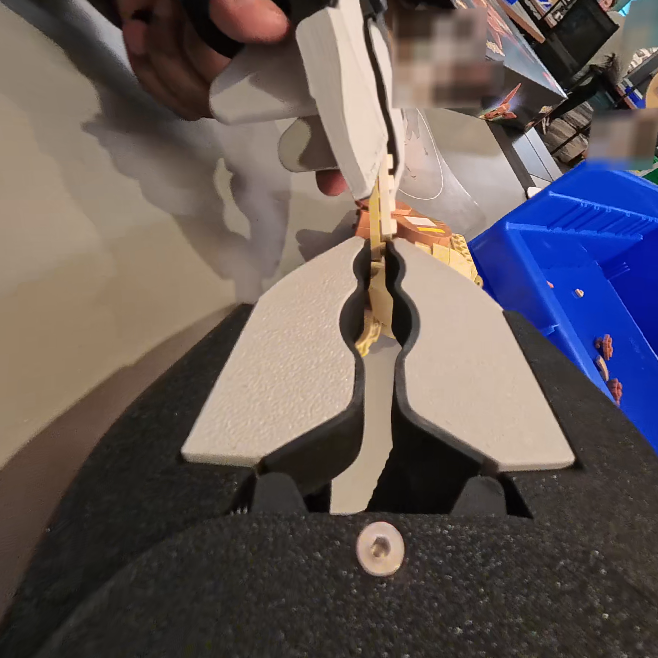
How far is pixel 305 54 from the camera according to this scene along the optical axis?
113 mm

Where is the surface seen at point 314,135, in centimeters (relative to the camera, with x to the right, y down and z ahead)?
(-0.5, -8.9, 17.3)

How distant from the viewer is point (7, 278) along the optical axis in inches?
6.03

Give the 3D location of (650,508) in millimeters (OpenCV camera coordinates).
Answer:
(47, 26, 57)

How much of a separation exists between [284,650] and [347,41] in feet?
0.448

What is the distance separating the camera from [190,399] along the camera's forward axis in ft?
0.260

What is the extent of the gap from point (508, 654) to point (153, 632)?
0.038 meters

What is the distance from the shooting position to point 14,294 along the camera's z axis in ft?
0.501

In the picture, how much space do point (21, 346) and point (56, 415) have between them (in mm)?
26

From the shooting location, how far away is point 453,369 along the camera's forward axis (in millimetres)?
80

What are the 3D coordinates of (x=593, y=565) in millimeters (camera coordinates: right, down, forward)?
(33, 28, 50)

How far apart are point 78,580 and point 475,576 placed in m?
0.048

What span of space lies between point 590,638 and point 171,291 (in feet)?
0.565

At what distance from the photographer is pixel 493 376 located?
3.05 inches

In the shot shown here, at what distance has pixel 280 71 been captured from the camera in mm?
128

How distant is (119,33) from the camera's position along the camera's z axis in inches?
8.70

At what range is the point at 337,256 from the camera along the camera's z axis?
113mm
